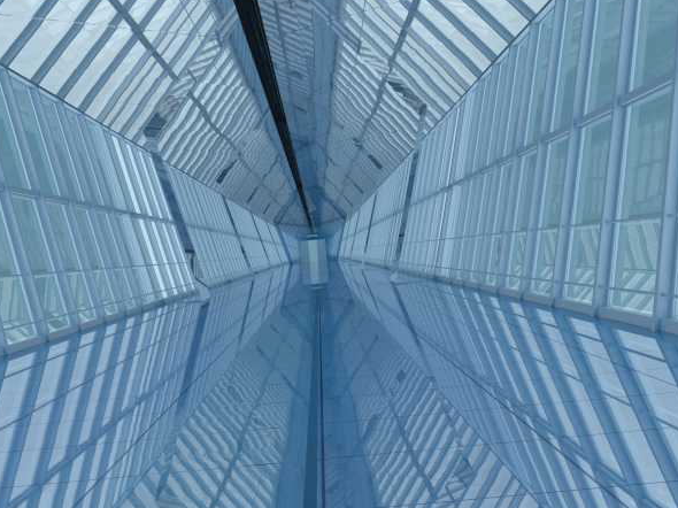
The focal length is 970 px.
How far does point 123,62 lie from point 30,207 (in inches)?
634

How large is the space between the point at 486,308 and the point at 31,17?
23.4 feet

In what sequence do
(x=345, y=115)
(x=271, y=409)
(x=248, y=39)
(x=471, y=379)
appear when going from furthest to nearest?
(x=345, y=115), (x=248, y=39), (x=471, y=379), (x=271, y=409)

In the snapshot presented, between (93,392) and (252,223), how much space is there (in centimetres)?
5568

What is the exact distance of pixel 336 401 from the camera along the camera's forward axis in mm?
6703

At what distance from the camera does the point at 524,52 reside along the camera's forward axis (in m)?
31.6

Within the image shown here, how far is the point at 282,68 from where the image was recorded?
1479 centimetres

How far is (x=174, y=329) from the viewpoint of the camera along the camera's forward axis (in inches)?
604

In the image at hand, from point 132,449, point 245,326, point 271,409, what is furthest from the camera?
point 245,326

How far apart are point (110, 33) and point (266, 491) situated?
9.73 meters

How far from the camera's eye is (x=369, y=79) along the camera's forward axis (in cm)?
1849

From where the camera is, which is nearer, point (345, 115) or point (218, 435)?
point (218, 435)

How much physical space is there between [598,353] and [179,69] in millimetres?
9218

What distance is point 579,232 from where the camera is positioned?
25103mm

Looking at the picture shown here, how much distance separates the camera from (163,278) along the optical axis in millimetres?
25609

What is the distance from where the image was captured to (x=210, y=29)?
11982 mm

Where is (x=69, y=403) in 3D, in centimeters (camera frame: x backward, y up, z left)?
(-773, -103, 196)

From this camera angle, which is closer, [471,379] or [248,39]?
[471,379]

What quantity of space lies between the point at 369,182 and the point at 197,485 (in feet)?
165

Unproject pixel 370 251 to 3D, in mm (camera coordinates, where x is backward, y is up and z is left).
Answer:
(-44823, 210, -1362)

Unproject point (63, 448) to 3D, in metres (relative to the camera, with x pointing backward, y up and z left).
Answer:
(-5.84, -0.99, 1.49)

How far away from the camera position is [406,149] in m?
39.2
